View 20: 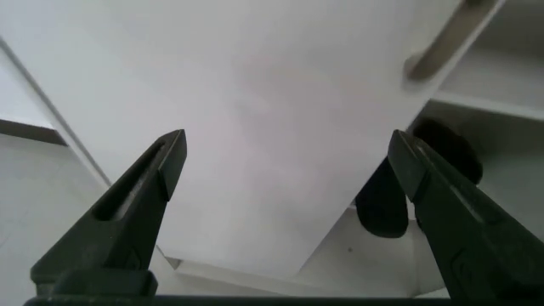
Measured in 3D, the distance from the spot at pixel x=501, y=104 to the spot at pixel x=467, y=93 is 25 mm.
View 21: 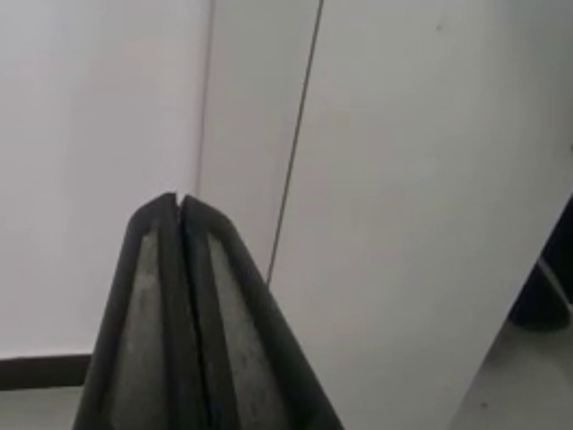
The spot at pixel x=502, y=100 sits 473 mm from the camera.
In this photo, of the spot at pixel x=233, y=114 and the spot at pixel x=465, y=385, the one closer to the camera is the spot at pixel x=233, y=114.
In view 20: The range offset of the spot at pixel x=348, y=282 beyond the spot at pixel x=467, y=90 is 268 mm.
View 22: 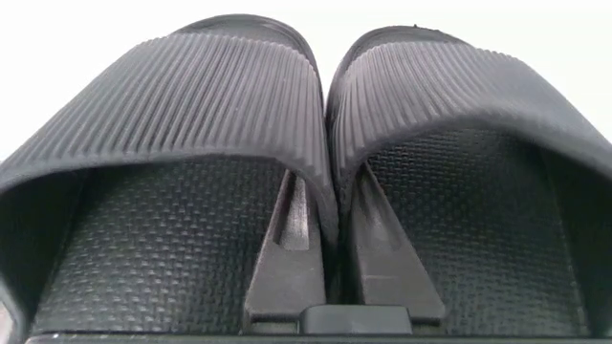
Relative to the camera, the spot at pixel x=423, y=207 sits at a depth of 107 mm.
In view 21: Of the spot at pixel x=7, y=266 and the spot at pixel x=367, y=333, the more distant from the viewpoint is the spot at pixel x=7, y=266.
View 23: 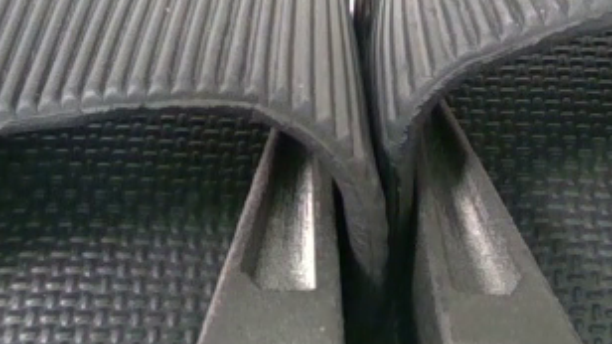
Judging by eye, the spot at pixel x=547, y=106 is 116 mm from the camera.
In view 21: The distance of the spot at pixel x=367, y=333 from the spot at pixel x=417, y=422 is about 178 mm.
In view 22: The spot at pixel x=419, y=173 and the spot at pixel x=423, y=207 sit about 14 mm from each other.
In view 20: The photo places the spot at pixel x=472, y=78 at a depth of 233 mm.
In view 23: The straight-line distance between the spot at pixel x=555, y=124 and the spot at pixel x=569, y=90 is 7 mm.
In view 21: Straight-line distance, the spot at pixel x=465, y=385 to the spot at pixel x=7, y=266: 482 mm.
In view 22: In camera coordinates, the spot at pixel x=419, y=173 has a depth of 115 mm.
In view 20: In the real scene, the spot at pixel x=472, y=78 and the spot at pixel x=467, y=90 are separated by 13 mm, point to point.
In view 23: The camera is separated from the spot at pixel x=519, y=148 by 112 mm.
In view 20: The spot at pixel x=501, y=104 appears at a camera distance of 210 mm.
